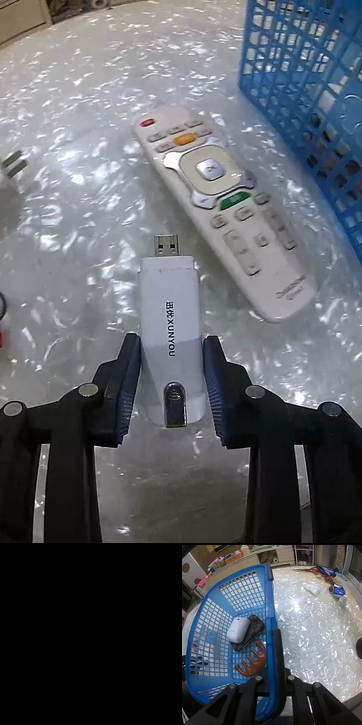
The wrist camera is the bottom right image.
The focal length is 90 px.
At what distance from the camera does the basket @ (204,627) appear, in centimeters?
15.4
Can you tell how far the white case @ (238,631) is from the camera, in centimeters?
19.4
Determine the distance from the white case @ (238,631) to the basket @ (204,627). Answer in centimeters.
9.0
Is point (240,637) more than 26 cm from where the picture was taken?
No
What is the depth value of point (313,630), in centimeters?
20.3
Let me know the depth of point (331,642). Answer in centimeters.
18.0
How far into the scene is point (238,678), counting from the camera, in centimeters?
19.7
